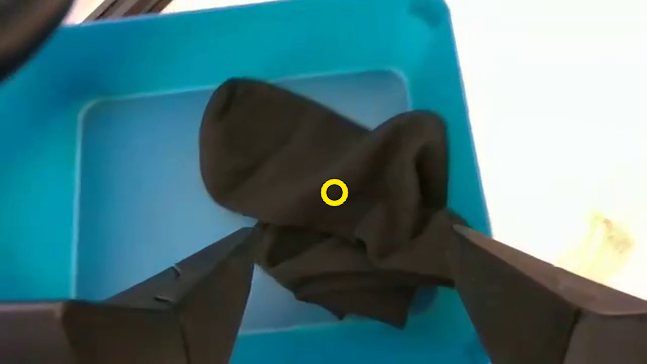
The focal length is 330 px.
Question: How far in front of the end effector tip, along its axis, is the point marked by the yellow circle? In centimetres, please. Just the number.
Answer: 7.7

